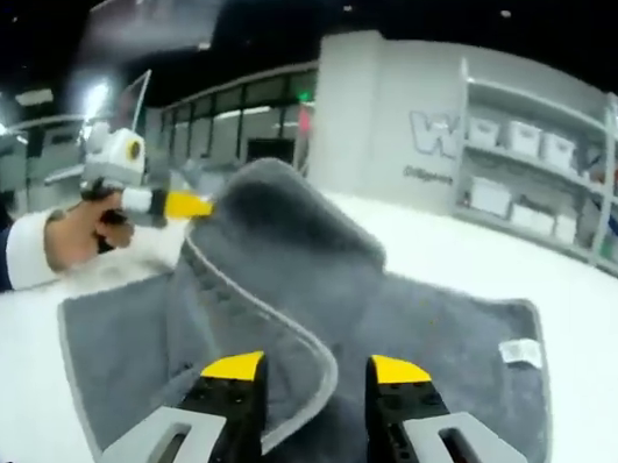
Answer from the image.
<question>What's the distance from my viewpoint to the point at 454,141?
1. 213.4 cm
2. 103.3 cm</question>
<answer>1.</answer>
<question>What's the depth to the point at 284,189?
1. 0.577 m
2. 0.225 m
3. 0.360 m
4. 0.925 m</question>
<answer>2.</answer>
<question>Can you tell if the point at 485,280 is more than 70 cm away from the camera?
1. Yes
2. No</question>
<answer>2.</answer>
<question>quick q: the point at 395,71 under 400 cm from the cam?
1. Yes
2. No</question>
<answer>1.</answer>
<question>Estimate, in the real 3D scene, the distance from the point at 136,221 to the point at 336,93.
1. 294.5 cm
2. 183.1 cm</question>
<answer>1.</answer>
